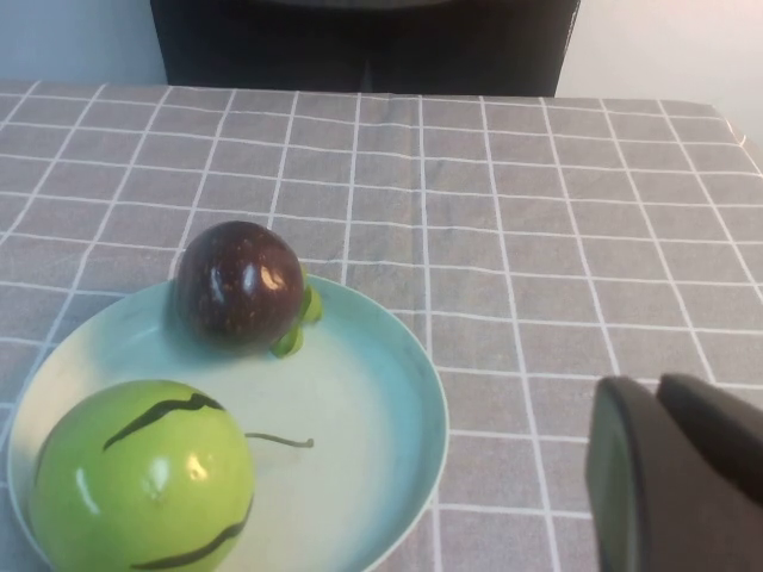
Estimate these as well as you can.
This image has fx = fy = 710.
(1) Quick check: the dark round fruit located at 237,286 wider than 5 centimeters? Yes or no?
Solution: Yes.
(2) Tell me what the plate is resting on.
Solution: The plate is on a grey cloth with white grid lines.
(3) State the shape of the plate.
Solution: Round and shallow
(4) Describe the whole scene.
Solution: A pale plate holding a green fruit with dark stripes and a dark purple-brown fruit sits on a table covered with a grey cloth patterned with white grid lines. A black object stands behind the table against a light background. Part of a dark, blurry gripper shows at the lower right.
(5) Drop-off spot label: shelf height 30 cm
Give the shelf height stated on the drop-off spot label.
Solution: The shelf height is 30 cm.
